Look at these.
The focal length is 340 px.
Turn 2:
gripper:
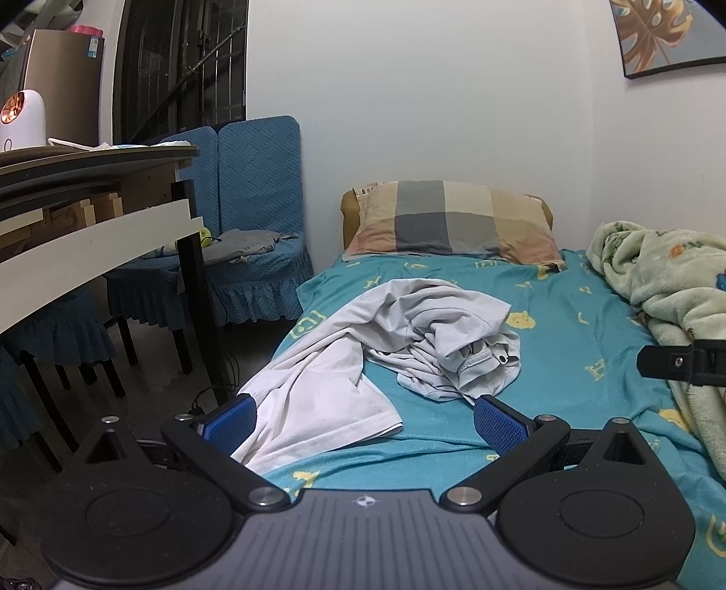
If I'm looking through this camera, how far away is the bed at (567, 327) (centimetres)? Estimated at 63.5 cm.
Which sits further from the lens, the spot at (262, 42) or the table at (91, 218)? The spot at (262, 42) is more distant.
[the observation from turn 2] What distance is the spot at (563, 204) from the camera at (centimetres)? I'd say 128.6 cm.
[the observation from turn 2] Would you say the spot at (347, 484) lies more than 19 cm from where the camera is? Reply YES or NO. YES
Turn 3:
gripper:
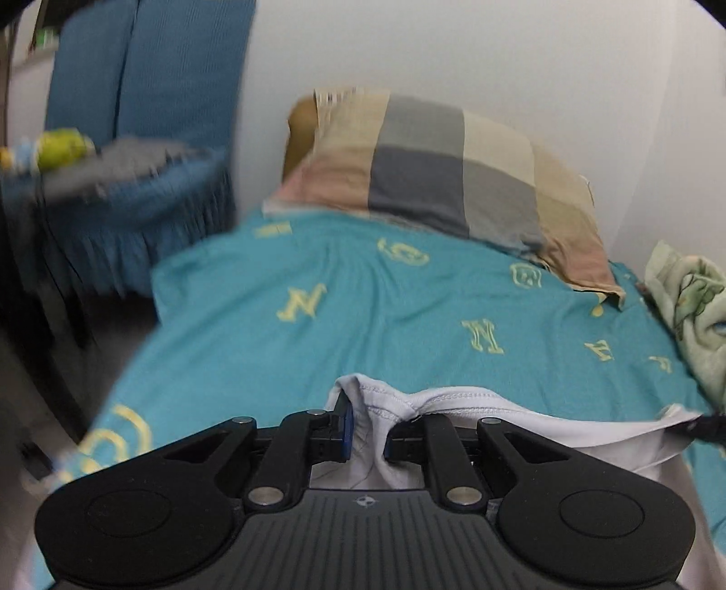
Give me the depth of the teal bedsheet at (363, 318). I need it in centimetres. The teal bedsheet at (363, 318) sits about 27.5 cm away.
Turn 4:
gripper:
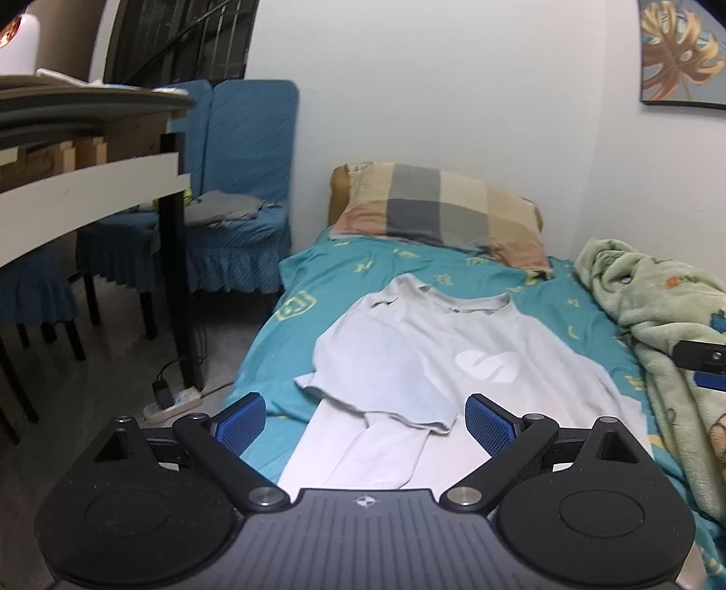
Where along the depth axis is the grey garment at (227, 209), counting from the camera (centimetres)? It's roughly 100.4 cm from the lens.
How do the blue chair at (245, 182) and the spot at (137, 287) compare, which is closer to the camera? I'd say the spot at (137, 287).
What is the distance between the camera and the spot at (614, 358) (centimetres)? Roughly 59.7 cm from the viewpoint.
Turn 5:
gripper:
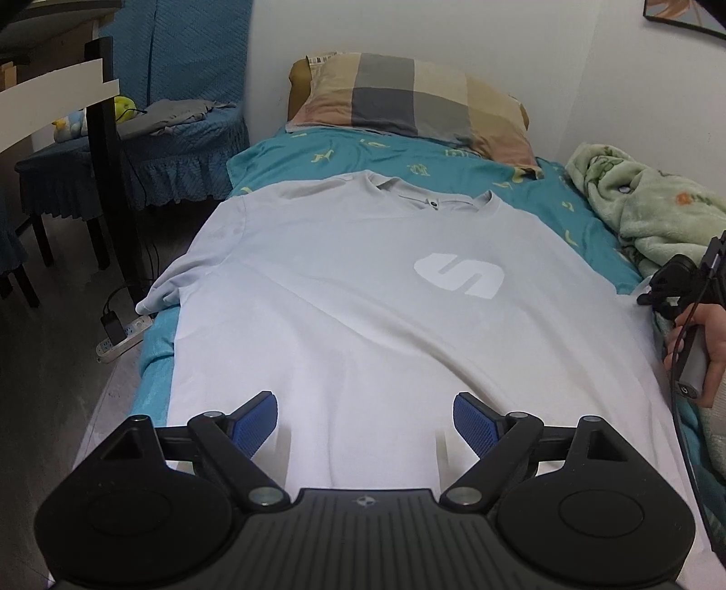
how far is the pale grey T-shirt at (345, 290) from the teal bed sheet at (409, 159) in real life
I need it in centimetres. About 49.4 cm.
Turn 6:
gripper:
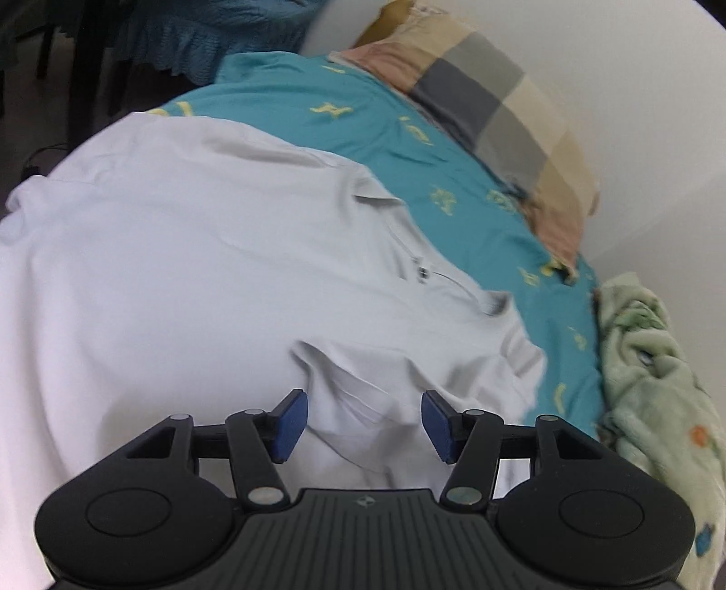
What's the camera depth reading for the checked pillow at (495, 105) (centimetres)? Maybe 61.5 cm.
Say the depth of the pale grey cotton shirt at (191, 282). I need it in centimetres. 17.1 cm, roughly.
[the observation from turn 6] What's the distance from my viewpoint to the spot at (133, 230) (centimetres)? The depth is 16.6 cm.
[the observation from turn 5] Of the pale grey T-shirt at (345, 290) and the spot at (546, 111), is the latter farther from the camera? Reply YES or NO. YES
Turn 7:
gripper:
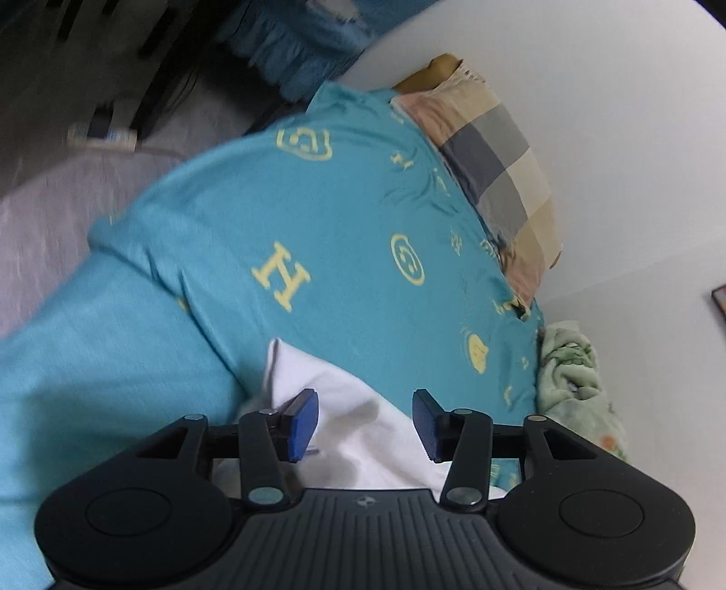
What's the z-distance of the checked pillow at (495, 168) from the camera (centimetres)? Estimated at 82.1 cm.
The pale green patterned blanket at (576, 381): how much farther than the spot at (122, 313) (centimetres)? 67.3 cm more distance.
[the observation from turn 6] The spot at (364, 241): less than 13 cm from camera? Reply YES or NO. NO
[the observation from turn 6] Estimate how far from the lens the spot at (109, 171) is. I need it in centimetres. Estimated at 17.6 cm.
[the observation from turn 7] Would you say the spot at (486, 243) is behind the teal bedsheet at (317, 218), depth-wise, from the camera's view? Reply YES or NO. YES
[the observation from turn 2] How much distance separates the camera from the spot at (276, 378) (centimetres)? Its depth is about 47.1 cm.
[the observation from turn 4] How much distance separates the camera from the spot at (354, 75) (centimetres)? 107.8 cm or so.
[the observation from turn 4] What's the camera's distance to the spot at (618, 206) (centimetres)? I'd say 109.8 cm.
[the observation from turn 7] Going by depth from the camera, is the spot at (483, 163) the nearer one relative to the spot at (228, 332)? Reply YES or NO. NO
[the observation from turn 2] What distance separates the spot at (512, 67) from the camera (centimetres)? 106.8 cm, roughly.
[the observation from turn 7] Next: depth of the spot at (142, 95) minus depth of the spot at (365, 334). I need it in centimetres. The spot at (142, 95) is farther by 27.1 cm.
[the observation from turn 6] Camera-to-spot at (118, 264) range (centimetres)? The spot at (118, 264) sits about 15.1 cm away.
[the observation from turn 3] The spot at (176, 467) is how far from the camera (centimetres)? 6.2 cm from the camera.
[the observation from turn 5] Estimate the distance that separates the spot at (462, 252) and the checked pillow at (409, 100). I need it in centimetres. approx 70.8 cm
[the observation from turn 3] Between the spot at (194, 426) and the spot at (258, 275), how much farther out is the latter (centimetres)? 12.4 cm behind.
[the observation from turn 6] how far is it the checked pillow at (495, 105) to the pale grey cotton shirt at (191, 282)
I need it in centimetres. Straight line: 74.4 cm.
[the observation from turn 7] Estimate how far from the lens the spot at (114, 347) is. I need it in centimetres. Approximately 16.2 cm.
